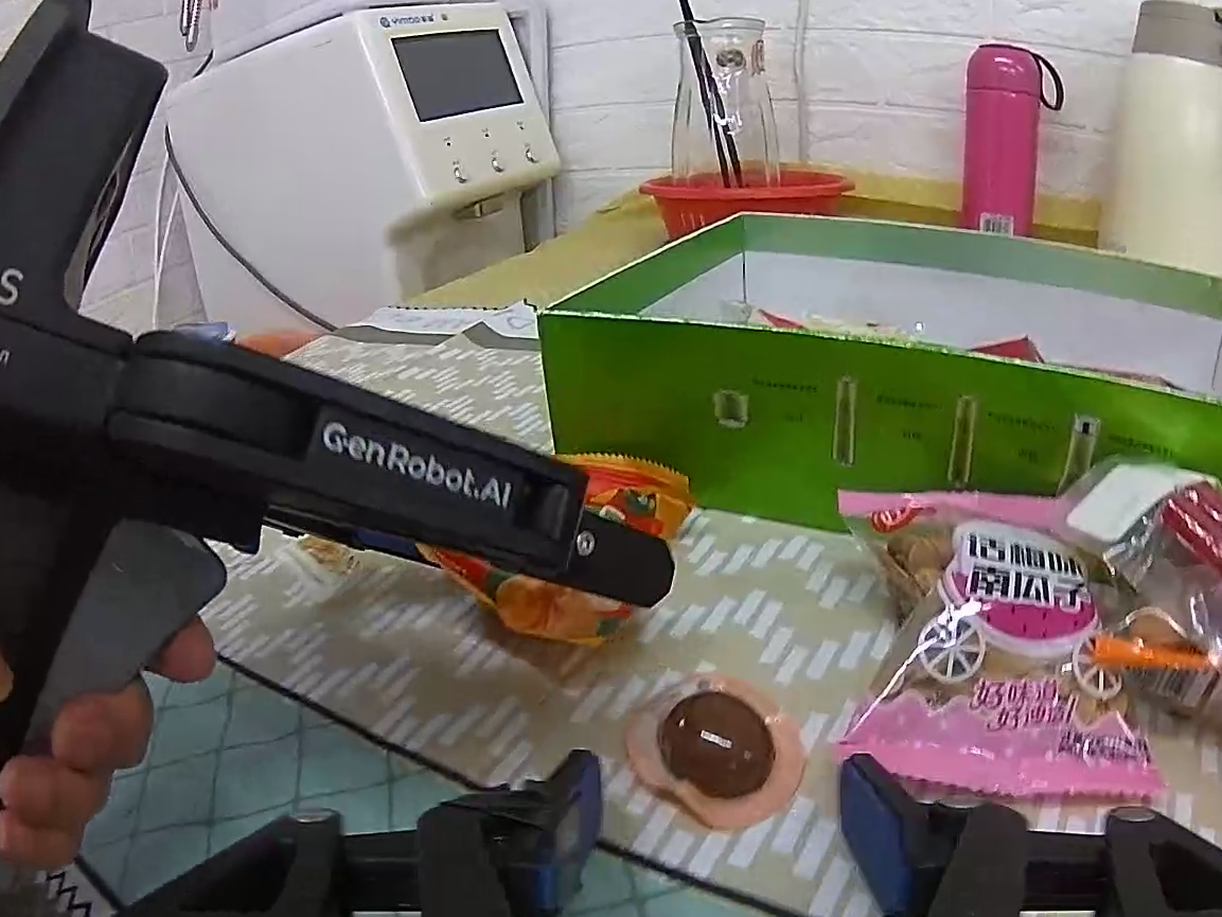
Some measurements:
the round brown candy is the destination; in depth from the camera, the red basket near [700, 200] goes closer
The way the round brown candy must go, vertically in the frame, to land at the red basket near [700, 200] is up.
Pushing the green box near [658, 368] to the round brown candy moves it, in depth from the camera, closer
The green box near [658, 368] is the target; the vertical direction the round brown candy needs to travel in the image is up.
